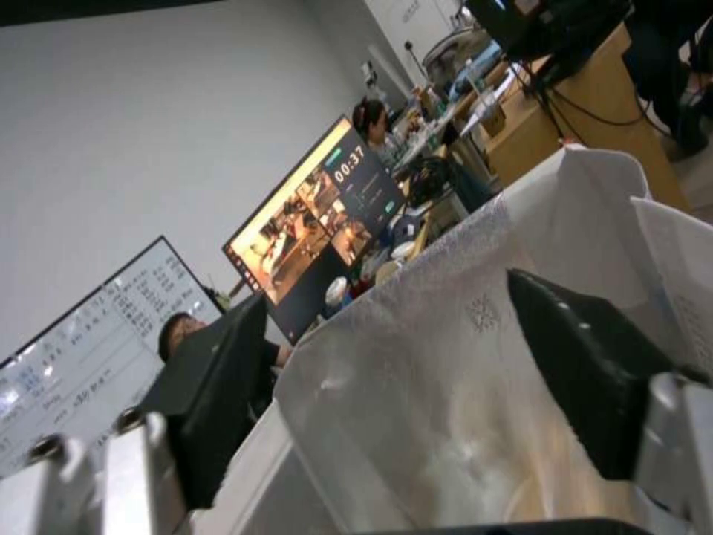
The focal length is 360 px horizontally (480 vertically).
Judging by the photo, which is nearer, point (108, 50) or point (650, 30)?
point (650, 30)

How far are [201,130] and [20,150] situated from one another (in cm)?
137.4

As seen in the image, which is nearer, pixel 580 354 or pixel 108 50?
pixel 580 354

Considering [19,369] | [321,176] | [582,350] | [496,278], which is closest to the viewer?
[582,350]

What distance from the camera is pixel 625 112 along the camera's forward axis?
1148 mm

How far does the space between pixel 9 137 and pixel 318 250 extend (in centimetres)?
246.5

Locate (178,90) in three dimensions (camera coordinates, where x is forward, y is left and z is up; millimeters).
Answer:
(3455, 1711, 1314)

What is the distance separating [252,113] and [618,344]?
4291mm

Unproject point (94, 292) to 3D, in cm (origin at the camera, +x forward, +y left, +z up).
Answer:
(230.0, 168.3, -10.0)

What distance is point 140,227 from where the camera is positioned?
2703 millimetres

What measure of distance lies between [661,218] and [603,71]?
3.985 feet

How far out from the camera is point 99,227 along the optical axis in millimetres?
2518

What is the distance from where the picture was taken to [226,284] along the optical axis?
300.3cm

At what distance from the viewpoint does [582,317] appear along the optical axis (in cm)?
9.7

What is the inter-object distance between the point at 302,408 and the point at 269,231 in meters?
0.996

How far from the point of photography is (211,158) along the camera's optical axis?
3.399m

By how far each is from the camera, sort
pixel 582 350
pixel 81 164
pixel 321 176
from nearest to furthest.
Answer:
pixel 582 350 → pixel 321 176 → pixel 81 164

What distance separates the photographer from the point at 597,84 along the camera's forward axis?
113.6 cm

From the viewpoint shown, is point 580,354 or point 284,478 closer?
point 580,354

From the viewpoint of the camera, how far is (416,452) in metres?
0.343

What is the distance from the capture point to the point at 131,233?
8.698 feet

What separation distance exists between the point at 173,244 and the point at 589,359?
3.115 metres

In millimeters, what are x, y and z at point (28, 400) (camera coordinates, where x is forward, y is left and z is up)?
(1877, 1724, -508)
